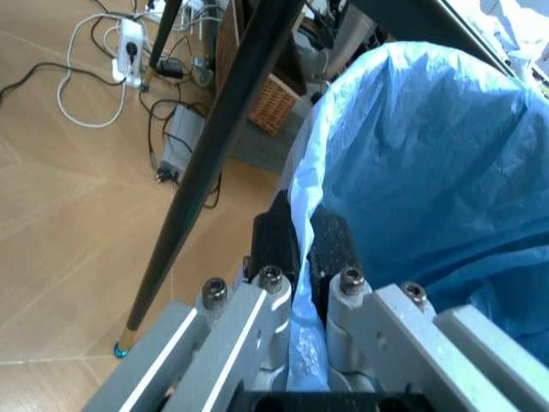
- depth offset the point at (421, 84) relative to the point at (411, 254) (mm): -76
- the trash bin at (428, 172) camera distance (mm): 198
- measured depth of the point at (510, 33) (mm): 404
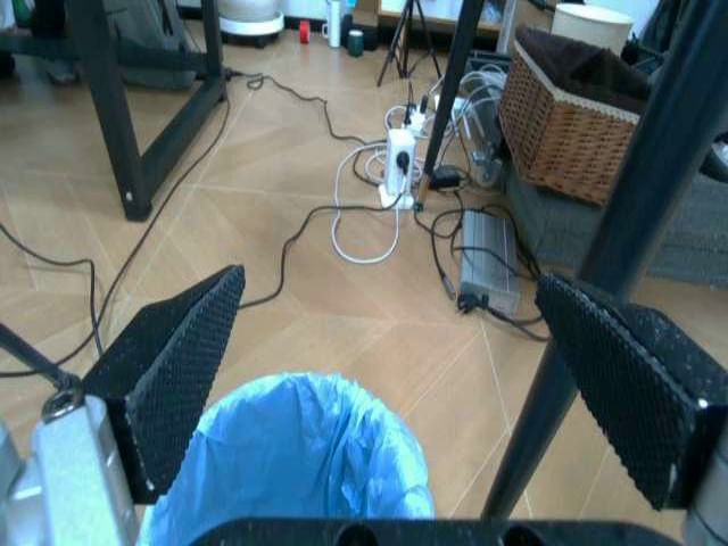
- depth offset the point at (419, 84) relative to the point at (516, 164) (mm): 844
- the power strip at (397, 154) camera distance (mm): 1047
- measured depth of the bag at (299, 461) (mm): 442
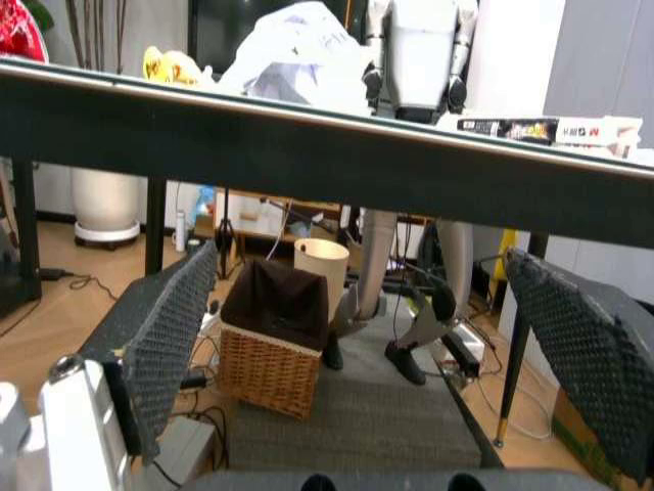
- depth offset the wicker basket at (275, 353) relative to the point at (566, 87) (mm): -681
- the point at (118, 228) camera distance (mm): 2236
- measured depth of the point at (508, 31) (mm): 2453
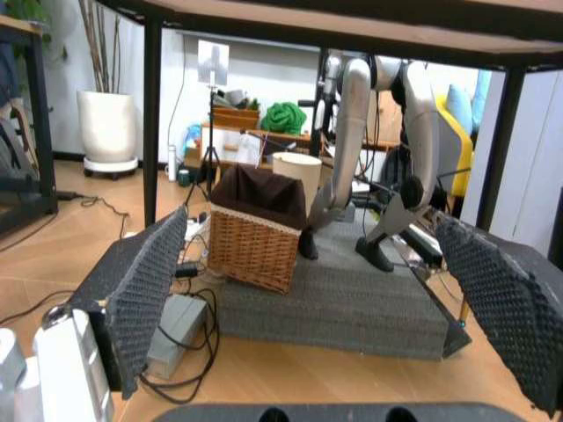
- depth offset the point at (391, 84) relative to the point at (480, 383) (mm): 173
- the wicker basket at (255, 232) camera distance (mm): 946
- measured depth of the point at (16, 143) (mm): 1566
